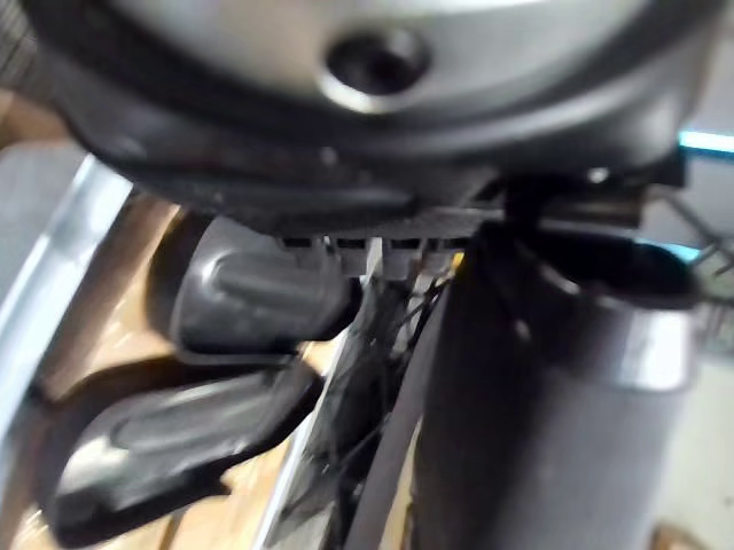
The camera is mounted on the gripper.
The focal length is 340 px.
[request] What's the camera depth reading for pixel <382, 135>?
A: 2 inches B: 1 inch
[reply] A
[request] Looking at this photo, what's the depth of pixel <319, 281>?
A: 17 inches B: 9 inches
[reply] A
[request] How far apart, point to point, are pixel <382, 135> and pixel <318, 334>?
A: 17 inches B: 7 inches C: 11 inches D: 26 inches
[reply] A
